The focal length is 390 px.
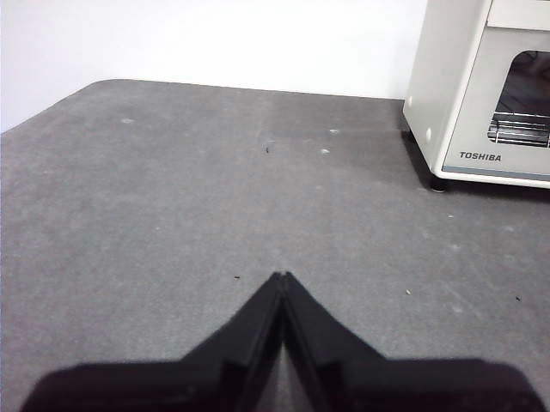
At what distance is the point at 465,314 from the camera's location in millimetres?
285

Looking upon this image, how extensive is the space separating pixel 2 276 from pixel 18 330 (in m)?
0.06

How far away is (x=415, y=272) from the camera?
320 millimetres

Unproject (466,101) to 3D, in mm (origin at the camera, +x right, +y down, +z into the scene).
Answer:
(175, -100, 372)

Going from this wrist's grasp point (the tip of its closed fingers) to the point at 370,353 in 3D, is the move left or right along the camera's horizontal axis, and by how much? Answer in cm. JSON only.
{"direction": "right", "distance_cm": 1.7}

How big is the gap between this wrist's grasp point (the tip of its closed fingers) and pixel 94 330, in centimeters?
18.6

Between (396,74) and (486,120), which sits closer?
(486,120)

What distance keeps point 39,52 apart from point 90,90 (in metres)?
0.16

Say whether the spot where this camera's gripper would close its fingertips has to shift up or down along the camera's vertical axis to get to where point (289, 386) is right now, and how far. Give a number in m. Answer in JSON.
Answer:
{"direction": "down", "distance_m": 0.077}

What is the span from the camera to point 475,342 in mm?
264

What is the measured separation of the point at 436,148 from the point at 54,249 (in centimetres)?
37.3

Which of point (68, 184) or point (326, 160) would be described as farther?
point (326, 160)

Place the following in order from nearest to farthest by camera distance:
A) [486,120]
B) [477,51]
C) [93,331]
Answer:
[93,331], [477,51], [486,120]

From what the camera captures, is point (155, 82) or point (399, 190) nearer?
point (399, 190)

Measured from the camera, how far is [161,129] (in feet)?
1.79

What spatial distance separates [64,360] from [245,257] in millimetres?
144

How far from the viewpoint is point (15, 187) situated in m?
0.39

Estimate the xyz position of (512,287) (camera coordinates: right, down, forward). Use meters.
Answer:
(0.183, 0.065, 0.311)

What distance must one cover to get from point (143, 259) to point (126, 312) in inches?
2.18

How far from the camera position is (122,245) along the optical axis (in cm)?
32.7

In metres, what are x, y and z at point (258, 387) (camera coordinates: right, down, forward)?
(-0.005, 0.038, 0.083)

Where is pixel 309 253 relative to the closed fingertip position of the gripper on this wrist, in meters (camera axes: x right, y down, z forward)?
(0.023, 0.011, 0.210)

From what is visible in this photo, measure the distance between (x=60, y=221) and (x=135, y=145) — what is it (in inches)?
6.72

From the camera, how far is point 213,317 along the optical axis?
0.27 m

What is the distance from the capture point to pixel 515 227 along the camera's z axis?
383mm

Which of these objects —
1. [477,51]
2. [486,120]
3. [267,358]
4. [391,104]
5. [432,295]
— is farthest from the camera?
[391,104]

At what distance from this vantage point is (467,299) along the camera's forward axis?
297 millimetres
